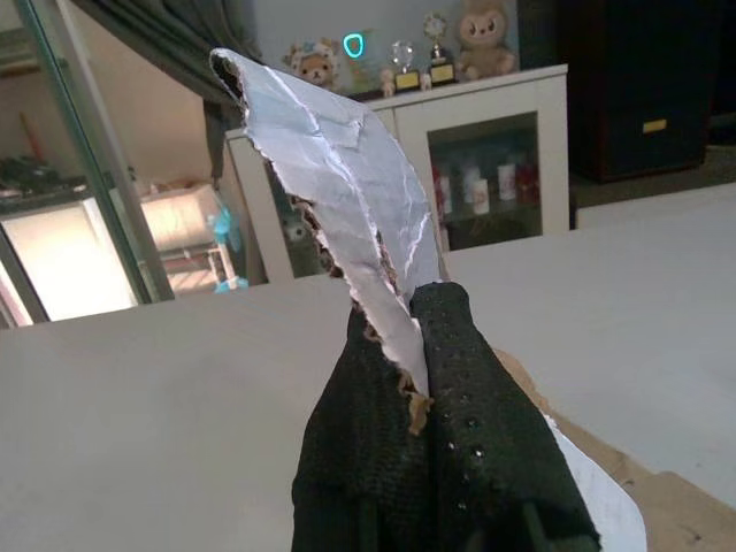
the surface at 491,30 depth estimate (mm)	1054
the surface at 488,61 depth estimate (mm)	1079
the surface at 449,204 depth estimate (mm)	1032
